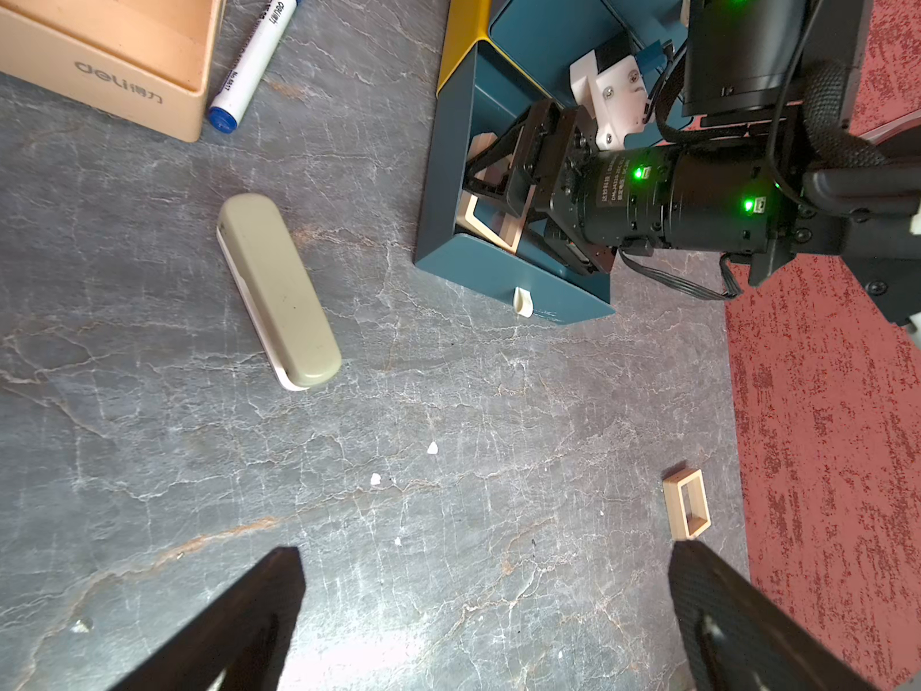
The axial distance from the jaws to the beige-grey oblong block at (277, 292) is 14 cm.
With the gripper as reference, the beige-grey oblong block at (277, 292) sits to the left.
